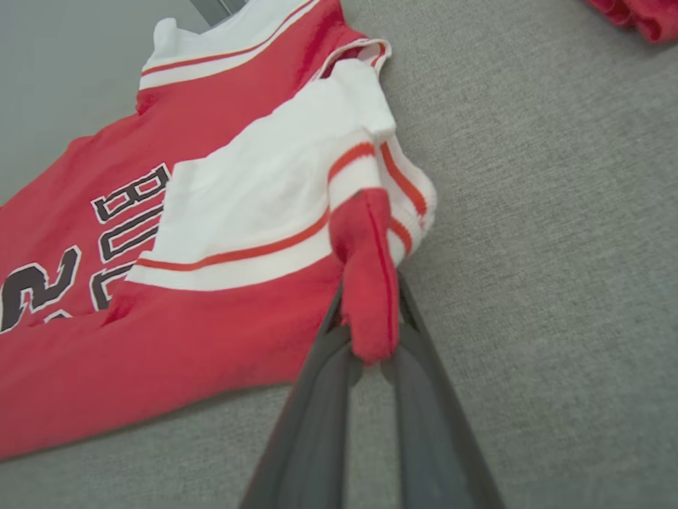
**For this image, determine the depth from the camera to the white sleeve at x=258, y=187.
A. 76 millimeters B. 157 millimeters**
B.

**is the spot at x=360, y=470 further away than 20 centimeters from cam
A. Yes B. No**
B.

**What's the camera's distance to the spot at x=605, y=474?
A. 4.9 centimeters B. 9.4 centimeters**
B.

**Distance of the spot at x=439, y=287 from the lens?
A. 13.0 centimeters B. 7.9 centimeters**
A.

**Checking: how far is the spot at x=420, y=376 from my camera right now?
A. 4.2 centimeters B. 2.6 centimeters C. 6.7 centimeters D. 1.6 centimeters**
C.

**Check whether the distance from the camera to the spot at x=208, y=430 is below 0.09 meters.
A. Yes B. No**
B.

